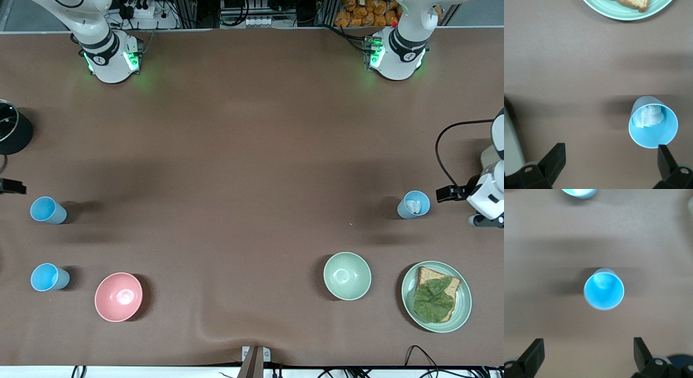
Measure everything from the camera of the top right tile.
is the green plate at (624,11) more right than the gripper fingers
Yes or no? yes
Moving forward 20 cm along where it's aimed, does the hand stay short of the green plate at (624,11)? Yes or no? no
